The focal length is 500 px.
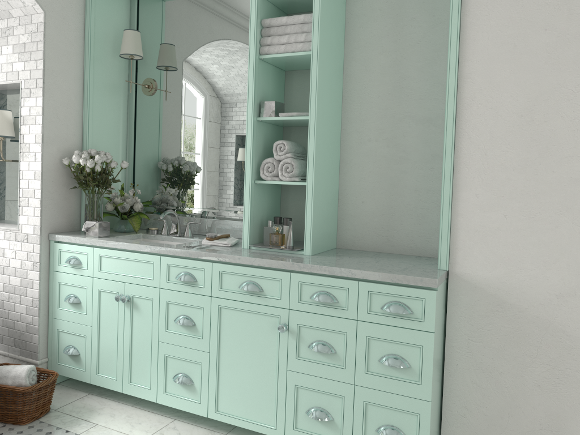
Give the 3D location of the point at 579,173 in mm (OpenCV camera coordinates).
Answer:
(1434, -116, 2484)

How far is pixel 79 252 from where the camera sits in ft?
11.8

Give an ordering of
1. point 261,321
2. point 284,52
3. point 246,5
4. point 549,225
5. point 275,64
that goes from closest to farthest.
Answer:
point 549,225 < point 261,321 < point 284,52 < point 275,64 < point 246,5

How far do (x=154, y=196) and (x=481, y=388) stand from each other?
2.83 m

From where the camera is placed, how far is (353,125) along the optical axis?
3.43 m

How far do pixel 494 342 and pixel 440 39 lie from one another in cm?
184

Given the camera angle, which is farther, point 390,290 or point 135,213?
point 135,213

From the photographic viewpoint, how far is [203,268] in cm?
313

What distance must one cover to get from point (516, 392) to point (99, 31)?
3817 mm

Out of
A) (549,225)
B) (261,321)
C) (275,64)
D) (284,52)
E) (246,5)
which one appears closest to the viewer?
(549,225)

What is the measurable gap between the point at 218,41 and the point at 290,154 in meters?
1.28

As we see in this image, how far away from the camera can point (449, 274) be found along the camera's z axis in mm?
2766

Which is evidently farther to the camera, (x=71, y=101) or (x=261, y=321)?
(x=71, y=101)

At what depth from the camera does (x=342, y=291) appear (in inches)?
107

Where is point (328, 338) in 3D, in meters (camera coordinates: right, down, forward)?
(0.21, 0.78, 2.77)

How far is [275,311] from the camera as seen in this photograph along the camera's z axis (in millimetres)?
2902

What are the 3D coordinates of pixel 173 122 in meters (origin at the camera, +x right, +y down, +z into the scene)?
(-0.95, -0.60, 4.10)

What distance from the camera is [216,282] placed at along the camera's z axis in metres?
3.08

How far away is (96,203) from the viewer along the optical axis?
375 cm

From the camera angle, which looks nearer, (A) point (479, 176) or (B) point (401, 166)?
(A) point (479, 176)

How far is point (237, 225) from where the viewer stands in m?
3.83

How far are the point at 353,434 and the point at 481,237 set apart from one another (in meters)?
1.26

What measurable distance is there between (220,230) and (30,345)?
64.2 inches
